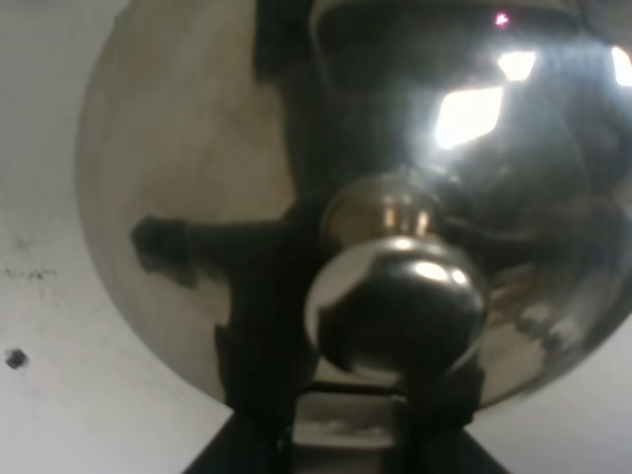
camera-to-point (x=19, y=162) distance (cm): 24.4
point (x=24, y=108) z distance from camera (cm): 23.6
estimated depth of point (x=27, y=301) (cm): 26.4
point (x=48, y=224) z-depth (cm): 25.1
